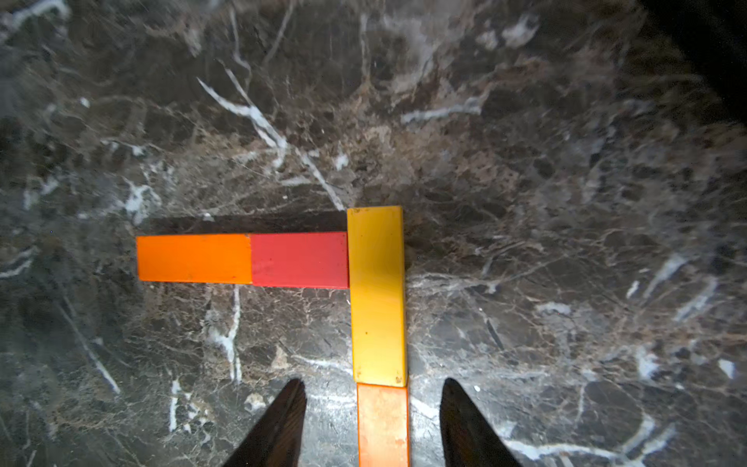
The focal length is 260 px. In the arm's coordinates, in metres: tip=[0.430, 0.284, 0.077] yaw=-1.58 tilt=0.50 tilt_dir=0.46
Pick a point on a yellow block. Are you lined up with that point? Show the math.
Yellow block: pixel (374, 224)
Where the gripper would land: (392, 339)
Offset right in the image ~ -0.010 m
Offset up in the image ~ 0.057 m
Image right, in the arm's axes = (cos(yaw), sin(yaw)) = (cos(-1.58), sin(-1.58)) = (-0.009, -1.000)
Image up, in the arm's axes = (-sin(yaw), cos(yaw)) = (1.000, -0.009)
Move = offset right * image right + offset up * image up = -0.010 * (-0.009, -1.000) + 0.057 * (1.000, -0.009) = (0.057, 0.009) m
New position = tip + move = (0.430, 0.284) + (0.057, 0.009) = (0.487, 0.293) m
Length of the move = sqrt(0.057**2 + 0.009**2) = 0.058 m
Lined up (within 0.02 m)? 0.058 >= 0.02, so no
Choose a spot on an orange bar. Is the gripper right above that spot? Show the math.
Orange bar: pixel (175, 258)
Where the gripper would land: (392, 339)
Offset right in the image ~ -0.142 m
Offset up in the image ~ 0.036 m
Image right, in the arm's axes = (cos(yaw), sin(yaw)) = (cos(-1.58), sin(-1.58)) = (-0.009, -1.000)
Image up, in the arm's axes = (-sin(yaw), cos(yaw)) = (1.000, -0.009)
Move = offset right * image right + offset up * image up = -0.142 * (-0.009, -1.000) + 0.036 * (1.000, -0.009) = (0.037, 0.142) m
New position = tip + move = (0.430, 0.284) + (0.037, 0.142) = (0.467, 0.426) m
Length of the move = sqrt(0.037**2 + 0.142**2) = 0.147 m
Lined up (within 0.02 m)? 0.147 >= 0.02, so no
